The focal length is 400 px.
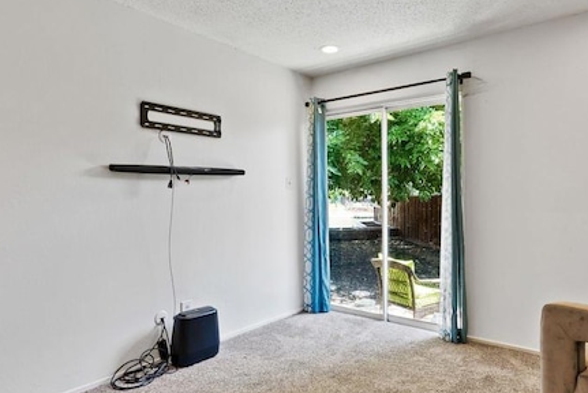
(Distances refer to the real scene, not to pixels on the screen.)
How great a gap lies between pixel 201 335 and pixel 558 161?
9.40 feet

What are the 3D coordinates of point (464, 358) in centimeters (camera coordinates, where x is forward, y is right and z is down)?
(287, 124, 117)

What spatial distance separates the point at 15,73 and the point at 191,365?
2118 millimetres

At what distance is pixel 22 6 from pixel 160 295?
6.47 feet

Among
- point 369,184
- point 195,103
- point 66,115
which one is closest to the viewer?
point 66,115

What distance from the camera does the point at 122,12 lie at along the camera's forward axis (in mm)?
2698

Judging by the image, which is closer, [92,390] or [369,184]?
[92,390]

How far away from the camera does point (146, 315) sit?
2.83 meters

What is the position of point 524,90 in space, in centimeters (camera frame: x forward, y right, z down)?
(299, 175, -80)

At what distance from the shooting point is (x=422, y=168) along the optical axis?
3707 millimetres

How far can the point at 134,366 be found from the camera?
2.74 meters

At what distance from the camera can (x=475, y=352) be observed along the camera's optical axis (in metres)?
2.97

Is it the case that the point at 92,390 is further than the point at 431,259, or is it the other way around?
the point at 431,259

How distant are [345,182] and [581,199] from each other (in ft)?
6.86

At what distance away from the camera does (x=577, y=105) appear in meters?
2.76

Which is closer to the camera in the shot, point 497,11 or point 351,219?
point 497,11

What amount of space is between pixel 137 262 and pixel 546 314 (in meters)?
2.42

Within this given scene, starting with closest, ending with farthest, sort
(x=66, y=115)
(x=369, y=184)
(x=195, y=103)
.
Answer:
(x=66, y=115) < (x=195, y=103) < (x=369, y=184)

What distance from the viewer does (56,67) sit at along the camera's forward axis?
2.39 m

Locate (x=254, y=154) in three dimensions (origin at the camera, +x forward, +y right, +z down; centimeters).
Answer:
(369, -36, -39)

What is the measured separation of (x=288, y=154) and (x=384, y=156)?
0.96 meters

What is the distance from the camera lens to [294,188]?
4.14m

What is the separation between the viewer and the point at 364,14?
280 centimetres
